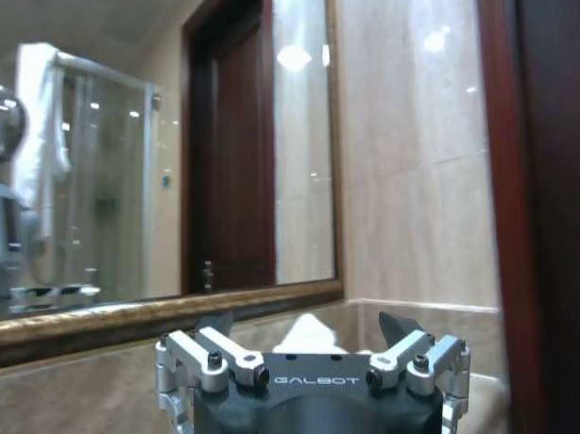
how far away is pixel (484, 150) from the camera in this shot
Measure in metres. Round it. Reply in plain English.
Somewhere near 0.8 metres.
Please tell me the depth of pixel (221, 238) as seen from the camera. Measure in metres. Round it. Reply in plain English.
Roughly 1.7 metres.
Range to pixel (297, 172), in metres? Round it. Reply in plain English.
Around 1.2 metres.
